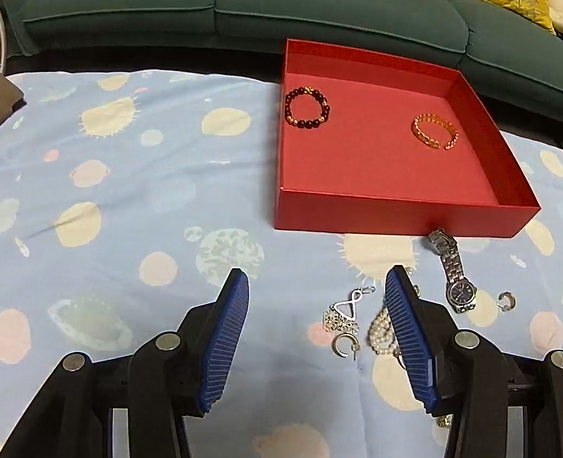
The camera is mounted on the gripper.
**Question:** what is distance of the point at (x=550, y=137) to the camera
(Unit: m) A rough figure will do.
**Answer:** ~1.08 m

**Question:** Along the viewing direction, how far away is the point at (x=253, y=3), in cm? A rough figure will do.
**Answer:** ~70 cm

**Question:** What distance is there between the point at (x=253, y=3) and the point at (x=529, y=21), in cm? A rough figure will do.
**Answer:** ~100 cm

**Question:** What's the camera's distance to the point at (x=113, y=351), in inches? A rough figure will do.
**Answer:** ~8 in

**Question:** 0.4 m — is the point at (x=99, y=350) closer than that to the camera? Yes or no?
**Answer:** Yes

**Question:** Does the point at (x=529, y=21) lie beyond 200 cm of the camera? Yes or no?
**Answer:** No

